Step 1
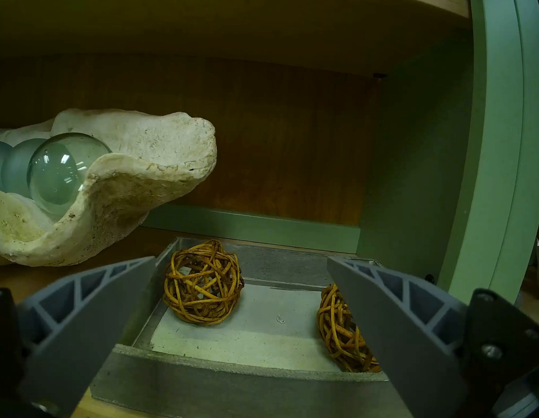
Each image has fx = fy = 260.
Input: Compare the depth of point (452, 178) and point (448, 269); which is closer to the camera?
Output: point (448, 269)
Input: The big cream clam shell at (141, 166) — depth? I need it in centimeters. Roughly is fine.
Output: about 20 centimetres
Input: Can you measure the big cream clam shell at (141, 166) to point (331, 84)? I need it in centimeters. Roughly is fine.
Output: about 40 centimetres
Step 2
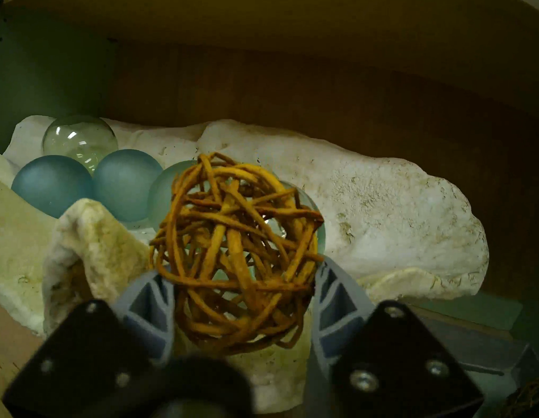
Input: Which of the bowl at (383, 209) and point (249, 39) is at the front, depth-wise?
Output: the bowl at (383, 209)
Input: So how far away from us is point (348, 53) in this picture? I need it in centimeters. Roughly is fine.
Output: about 33 centimetres
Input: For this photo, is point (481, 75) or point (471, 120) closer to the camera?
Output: point (481, 75)
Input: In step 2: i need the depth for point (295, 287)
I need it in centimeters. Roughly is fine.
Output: about 10 centimetres
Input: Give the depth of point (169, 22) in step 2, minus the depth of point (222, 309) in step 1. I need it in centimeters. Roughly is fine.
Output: 6 centimetres
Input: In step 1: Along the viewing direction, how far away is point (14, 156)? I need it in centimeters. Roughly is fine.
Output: about 26 centimetres
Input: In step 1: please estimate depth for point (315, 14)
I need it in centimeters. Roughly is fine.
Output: about 25 centimetres
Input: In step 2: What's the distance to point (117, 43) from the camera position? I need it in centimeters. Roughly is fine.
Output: about 46 centimetres
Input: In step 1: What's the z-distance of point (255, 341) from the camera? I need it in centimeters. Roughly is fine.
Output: about 24 centimetres
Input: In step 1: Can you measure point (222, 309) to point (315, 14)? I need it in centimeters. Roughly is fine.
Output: about 33 centimetres
